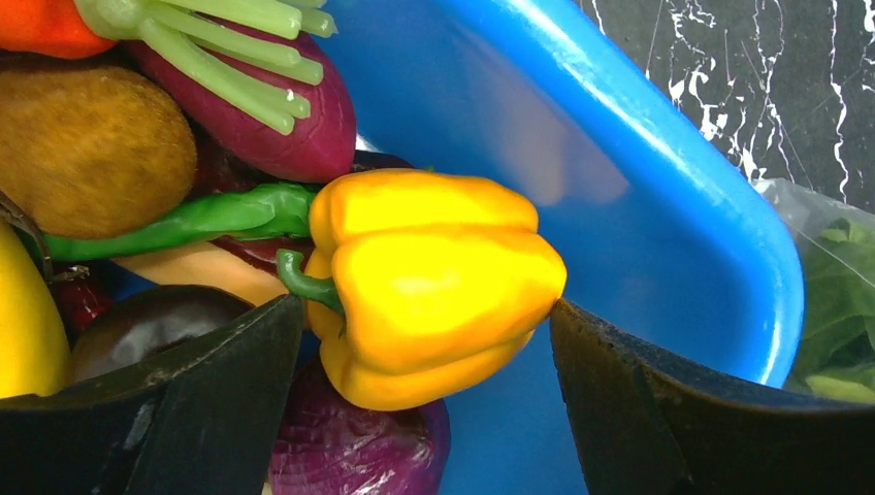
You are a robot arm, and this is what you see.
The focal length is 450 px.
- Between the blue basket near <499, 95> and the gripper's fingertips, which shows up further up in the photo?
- The blue basket near <499, 95>
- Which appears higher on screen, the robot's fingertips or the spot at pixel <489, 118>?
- The spot at pixel <489, 118>
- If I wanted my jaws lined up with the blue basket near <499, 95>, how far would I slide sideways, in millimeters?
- Right by 18 mm
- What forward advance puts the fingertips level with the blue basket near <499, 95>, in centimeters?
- 1.5 cm
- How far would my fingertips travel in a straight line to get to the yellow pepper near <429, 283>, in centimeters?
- 3.4 cm
